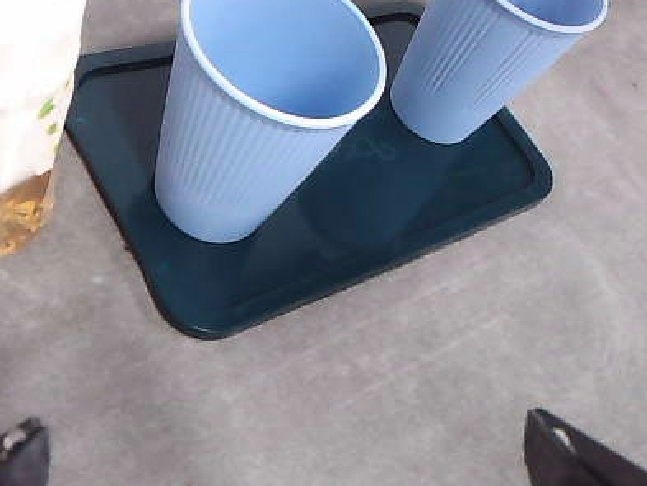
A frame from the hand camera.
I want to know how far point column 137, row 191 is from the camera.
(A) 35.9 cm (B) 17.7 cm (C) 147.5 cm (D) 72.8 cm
A
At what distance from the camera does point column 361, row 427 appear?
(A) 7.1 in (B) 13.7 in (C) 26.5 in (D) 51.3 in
B
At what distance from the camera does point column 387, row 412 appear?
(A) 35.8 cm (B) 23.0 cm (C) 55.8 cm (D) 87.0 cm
A
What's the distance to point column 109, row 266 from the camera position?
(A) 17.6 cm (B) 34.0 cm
B
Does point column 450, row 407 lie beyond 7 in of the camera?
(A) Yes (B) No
A
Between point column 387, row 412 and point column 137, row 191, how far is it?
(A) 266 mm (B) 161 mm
B
